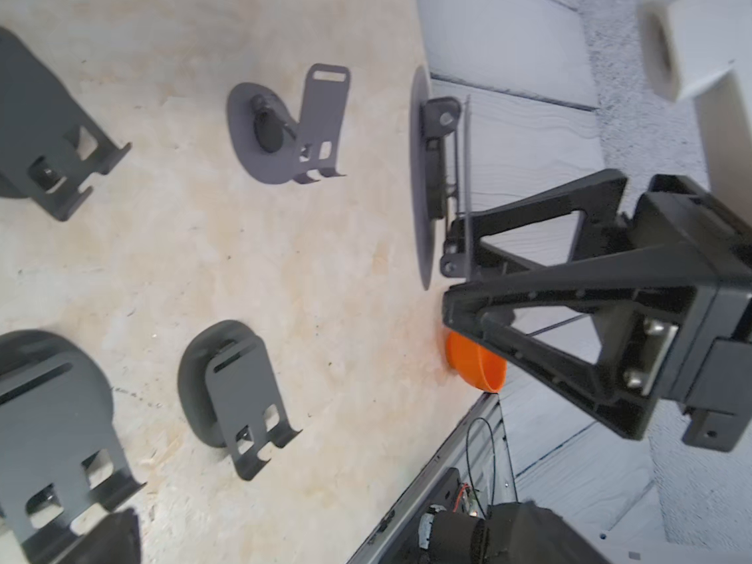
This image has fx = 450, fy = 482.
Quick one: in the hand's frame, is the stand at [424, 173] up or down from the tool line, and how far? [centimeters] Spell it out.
Up by four centimetres.
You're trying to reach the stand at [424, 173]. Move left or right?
Right.
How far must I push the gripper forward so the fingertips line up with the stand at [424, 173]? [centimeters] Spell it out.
Eleven centimetres.
